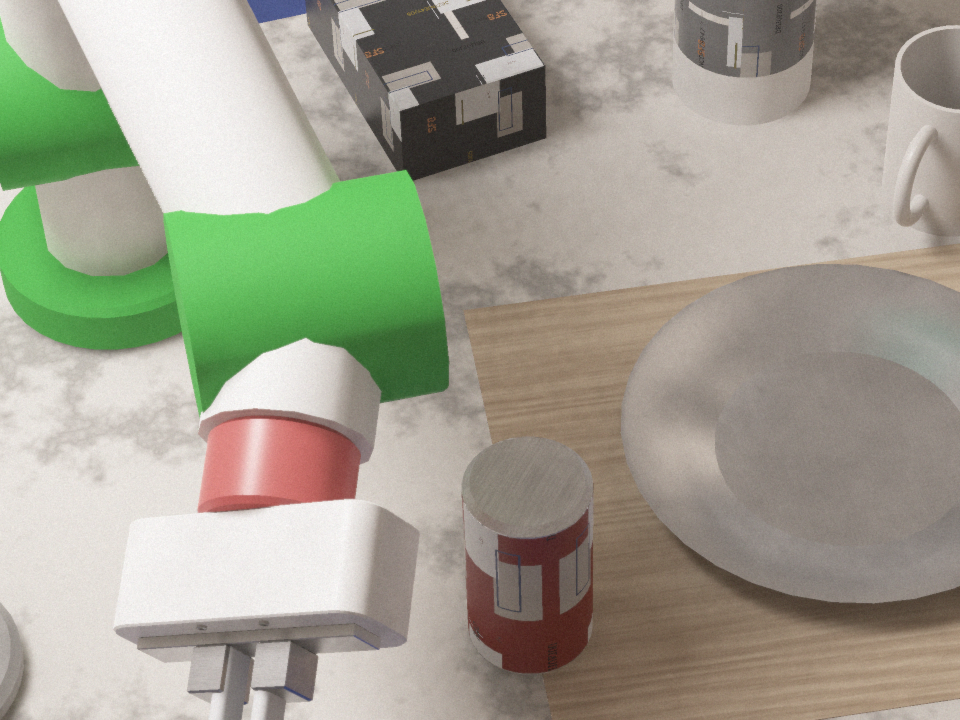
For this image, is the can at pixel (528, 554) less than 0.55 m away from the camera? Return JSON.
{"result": false}
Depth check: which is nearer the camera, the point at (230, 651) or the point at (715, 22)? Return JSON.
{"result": "point at (230, 651)"}
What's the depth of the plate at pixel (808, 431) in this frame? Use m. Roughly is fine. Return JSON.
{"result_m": 1.6}
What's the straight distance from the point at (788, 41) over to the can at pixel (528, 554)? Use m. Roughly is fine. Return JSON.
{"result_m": 0.5}
